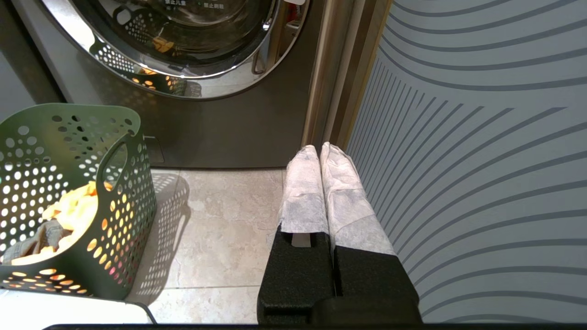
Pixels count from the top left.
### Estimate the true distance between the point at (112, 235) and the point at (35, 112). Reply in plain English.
The segment joining the point at (112, 235) and the point at (35, 112) has a length of 340 millimeters.

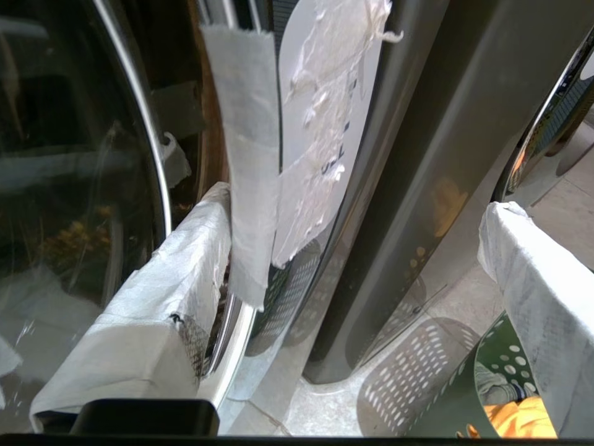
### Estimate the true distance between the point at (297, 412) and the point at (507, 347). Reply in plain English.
The segment joining the point at (297, 412) and the point at (507, 347) has a length of 321 millimeters.

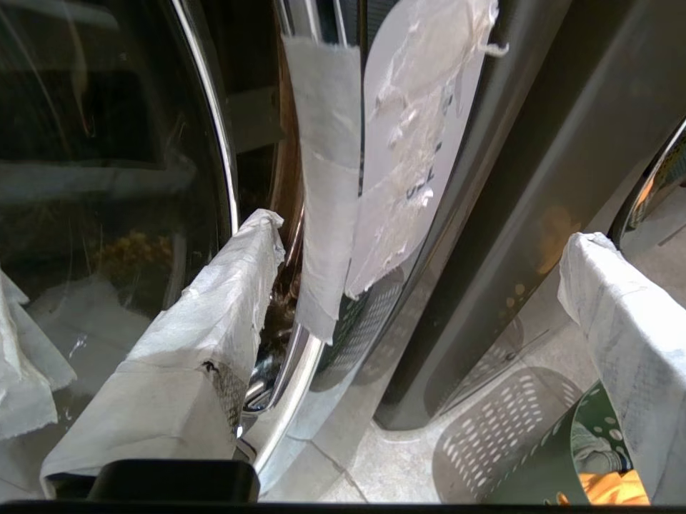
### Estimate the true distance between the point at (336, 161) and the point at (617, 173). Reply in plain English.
The segment joining the point at (336, 161) and the point at (617, 173) has a length of 236 millimeters.

